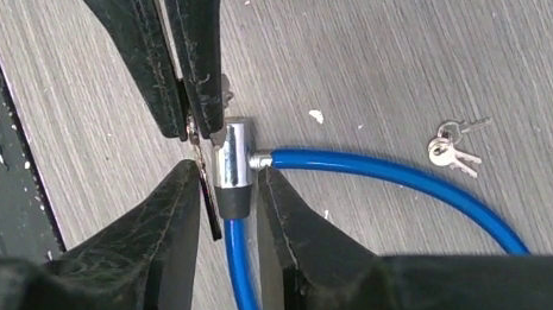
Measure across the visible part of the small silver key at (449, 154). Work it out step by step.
True size ≈ 3.1 cm
Edges: (428, 148), (477, 163)
Apparent size = √((477 - 428)² + (163 - 148)²) = 51 px
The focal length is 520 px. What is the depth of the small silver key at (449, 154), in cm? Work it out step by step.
Distance from the camera = focal length · true size / apparent size = 520 · 3.1 / 51 = 31.6 cm
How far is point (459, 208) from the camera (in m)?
0.307
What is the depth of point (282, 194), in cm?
11.6
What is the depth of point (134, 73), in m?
0.105
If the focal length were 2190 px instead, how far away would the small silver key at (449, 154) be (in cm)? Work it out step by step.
Distance from the camera = focal length · true size / apparent size = 2190 · 3.1 / 51 = 133.1 cm
